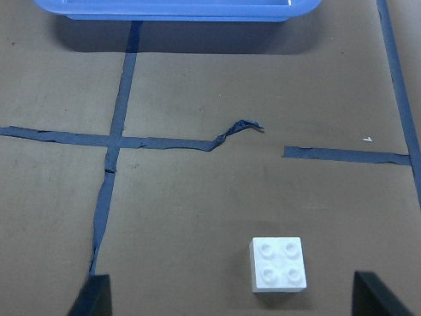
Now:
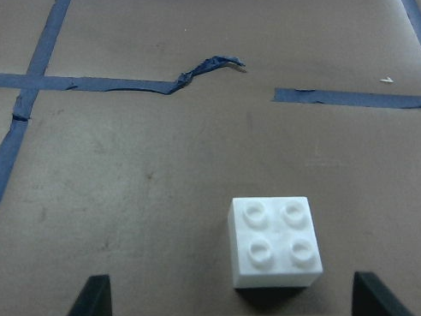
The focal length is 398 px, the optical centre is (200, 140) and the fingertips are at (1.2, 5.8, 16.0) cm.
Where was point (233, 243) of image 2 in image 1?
[252, 267]
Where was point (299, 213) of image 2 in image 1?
[294, 249]
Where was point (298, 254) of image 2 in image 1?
[291, 276]
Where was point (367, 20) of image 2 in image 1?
[359, 84]
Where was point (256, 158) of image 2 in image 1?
[269, 202]
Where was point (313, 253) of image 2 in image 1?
[301, 276]
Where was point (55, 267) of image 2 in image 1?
[143, 276]
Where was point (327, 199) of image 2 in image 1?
[315, 233]
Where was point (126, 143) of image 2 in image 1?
[181, 190]
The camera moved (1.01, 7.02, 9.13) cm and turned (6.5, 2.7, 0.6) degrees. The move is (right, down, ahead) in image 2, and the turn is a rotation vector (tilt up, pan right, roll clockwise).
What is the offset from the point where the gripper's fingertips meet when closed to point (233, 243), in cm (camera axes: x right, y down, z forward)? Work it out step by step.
In image 1: (252, 267)
Lens distortion: small
Without the rotation = (252, 267) rotated by (-6.5, -2.7, -0.6) degrees = (236, 318)
Shift in y = 318 − 243 = 75 px
Pixels from centre = 318 − 140 = 178 px
Depth = (focal length × move down − pixels from centre × move ahead) ÷ shift = (398 × 7.02 − 178 × 9.13) ÷ 75 = (2793.96 − 1625.14) ÷ 75 = 1168.82 ÷ 75 = 15.6 cm
Right of the camera = (x − centre x) × depth ÷ focal length = (233 − 200) × 15.6 ÷ 398 = 1.3 cm
Down from the camera = (y − centre y) × depth ÷ focal length = (243 − 140) × 15.6 ÷ 398 = 4.0 cm
From the fingertips = (right, down, depth) − fingertips = (1.3, 4.0, 15.6) − (1.2, 5.8, 16.0) = (0.1, -1.8, -0.4) cm
Is that point where the fingertips would close? no
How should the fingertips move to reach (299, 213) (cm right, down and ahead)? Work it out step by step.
In image 1: (294, 249)
Lens distortion: small
Without the rotation = (294, 249) rotated by (-6.5, -2.7, -0.6) degrees = (279, 297)
Shift in y = 297 − 213 = 84 px
Pixels from centre = 297 − 140 = 157 px
Depth = (focal length × move down − pixels from centre × move ahead) ÷ shift = (398 × 7.02 − 157 × 9.13) ÷ 84 = (2793.96 − 1433.41) ÷ 84 = 1360.55 ÷ 84 = 16.2 cm
Right of the camera = (x − centre x) × depth ÷ focal length = (299 − 200) × 16.2 ÷ 398 = 4.0 cm
Down from the camera = (y − centre y) × depth ÷ focal length = (213 − 140) × 16.2 ÷ 398 = 3.0 cm
From the fingertips = (right, down, depth) − fingertips = (4.0, 3.0, 16.2) − (1.2, 5.8, 16.0) = (2.8, -2.8, 0.2) cm
Is that point where the fingertips would close? no
